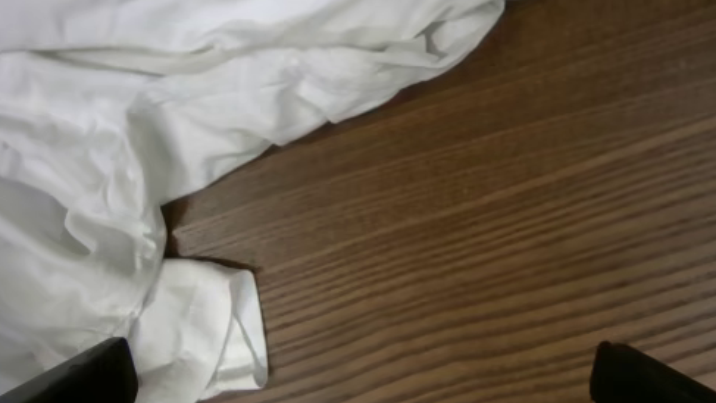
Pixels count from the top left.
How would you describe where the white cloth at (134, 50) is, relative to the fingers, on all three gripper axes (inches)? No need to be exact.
Left by 5 in, up by 1 in, forward by 7 in
